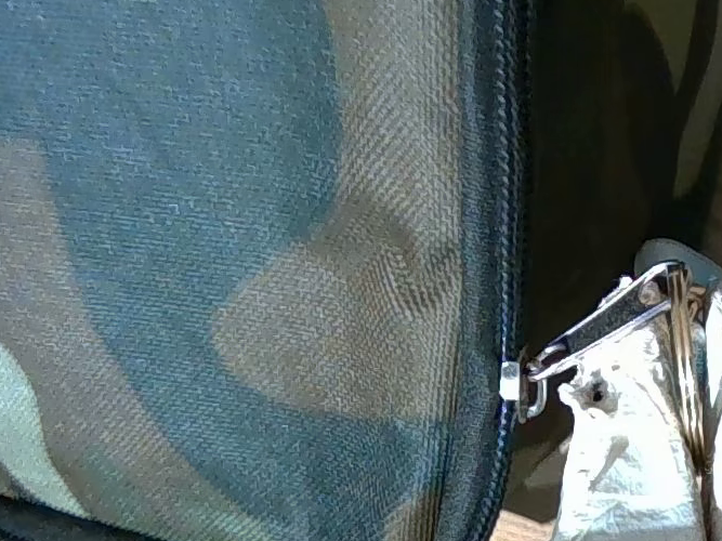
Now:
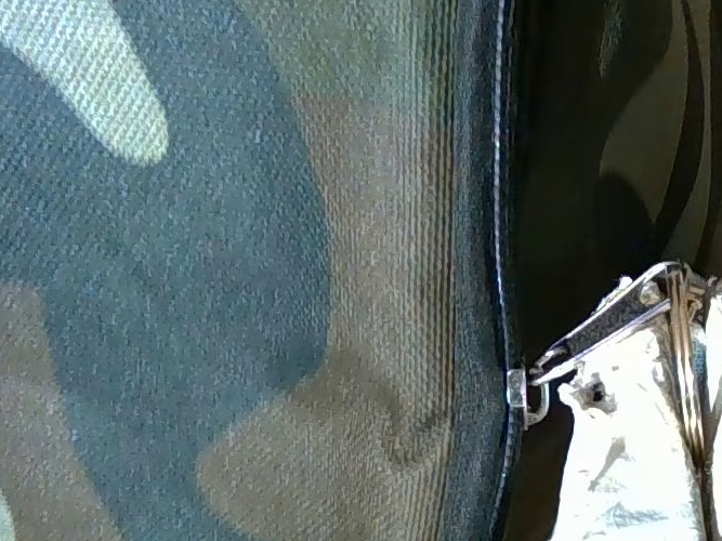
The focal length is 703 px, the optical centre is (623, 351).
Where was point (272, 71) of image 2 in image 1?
out of view
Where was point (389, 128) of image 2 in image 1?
out of view
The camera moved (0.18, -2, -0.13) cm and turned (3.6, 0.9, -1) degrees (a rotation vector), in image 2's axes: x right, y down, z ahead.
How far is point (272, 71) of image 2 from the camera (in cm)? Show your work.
Match in image 1: out of view, so can't triangulate
Depth ~ 9.9 cm
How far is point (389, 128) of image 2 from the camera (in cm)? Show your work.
Match in image 1: out of view, so can't triangulate
Depth ~ 9.4 cm
